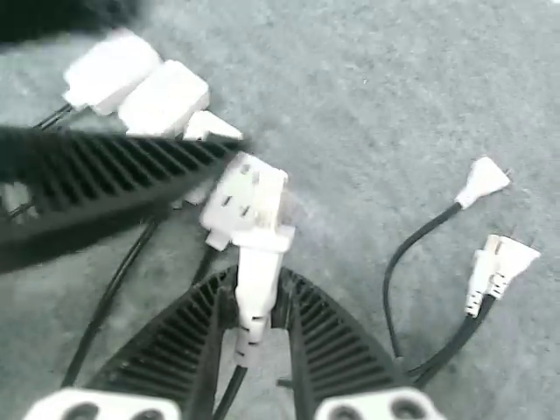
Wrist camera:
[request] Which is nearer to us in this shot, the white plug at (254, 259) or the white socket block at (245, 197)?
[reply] the white plug
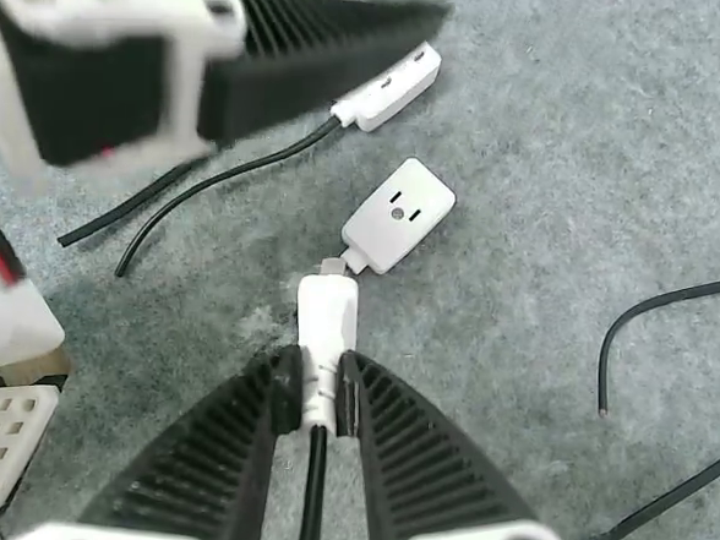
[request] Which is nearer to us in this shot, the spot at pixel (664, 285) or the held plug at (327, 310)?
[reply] the held plug at (327, 310)
